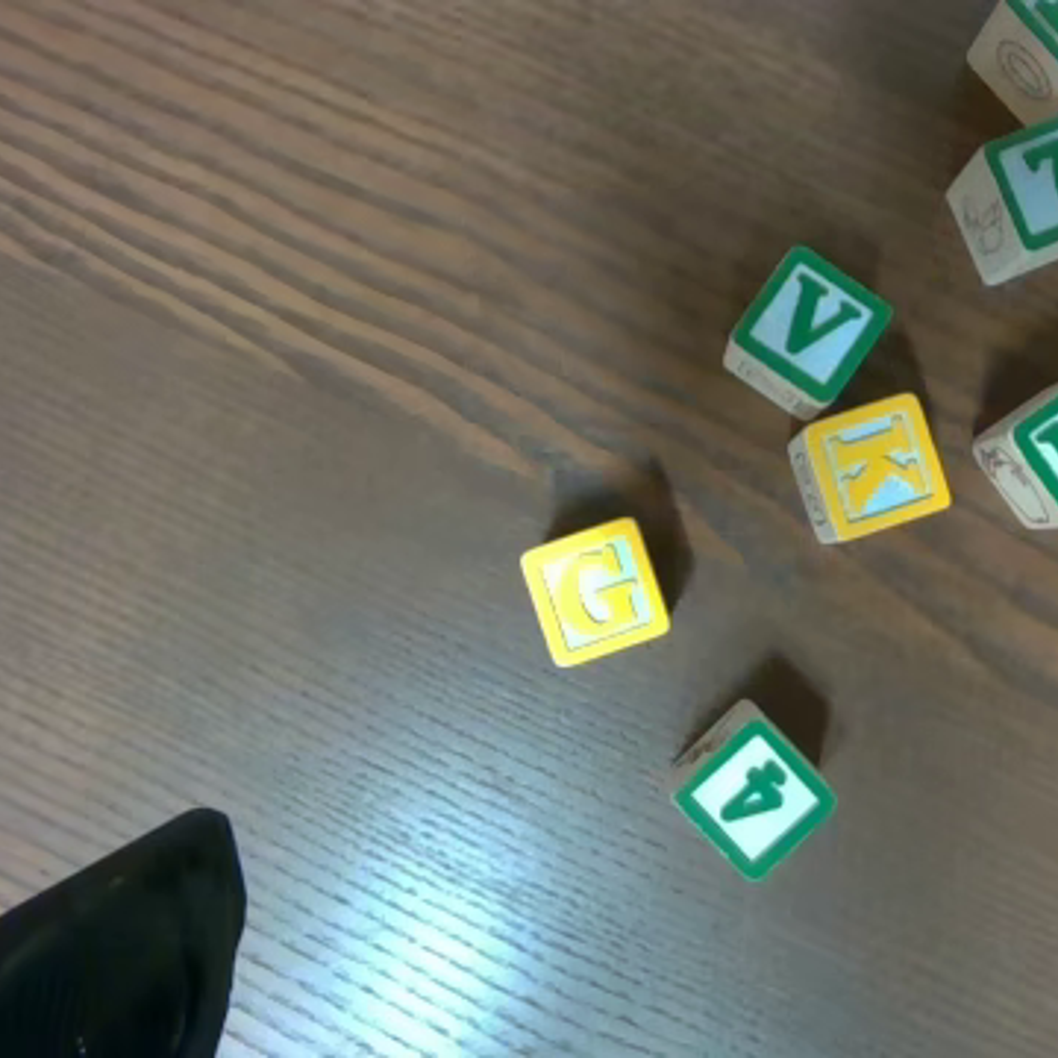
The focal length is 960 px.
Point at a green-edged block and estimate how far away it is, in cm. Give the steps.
Location: (756, 803)
Opposite edges: (714, 755), (802, 843)
Size in pixels = sqrt((802 - 714)^2 + (843 - 755)^2) = 124 px
Real size: about 3.0 cm
Distance from the camera = focal length * real size / size in pixels = 960 * 3.0 / 124 = 23.2 cm
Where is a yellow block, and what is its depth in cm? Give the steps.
Location: (595, 589)
Opposite edges: (576, 536), (614, 651)
Size in pixels = sqrt((614 - 576)^2 + (651 - 536)^2) = 121 px
Real size: about 2.9 cm
Distance from the camera = focal length * real size / size in pixels = 960 * 2.9 / 121 = 23.0 cm
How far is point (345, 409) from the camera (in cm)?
26.6
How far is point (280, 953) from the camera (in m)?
0.262
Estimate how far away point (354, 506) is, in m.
0.265
